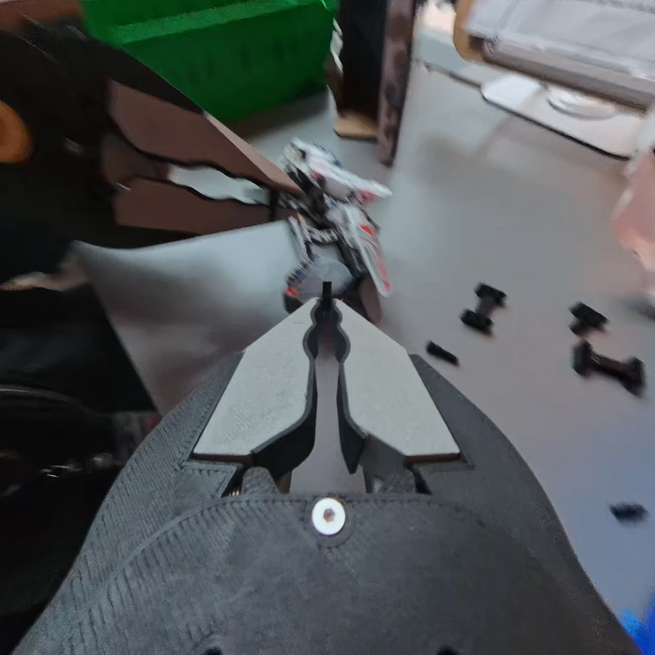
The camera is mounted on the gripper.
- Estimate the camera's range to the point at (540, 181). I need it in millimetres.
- Estimated at 299 mm.
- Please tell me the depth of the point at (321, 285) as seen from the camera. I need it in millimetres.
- Around 193 mm.
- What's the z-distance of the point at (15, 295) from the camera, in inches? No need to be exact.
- It's about 9 in away.
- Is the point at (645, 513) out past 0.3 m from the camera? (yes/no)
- no
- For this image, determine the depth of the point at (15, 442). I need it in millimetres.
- It's 164 mm away.
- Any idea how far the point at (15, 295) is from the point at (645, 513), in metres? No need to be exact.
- I get 0.47 m.
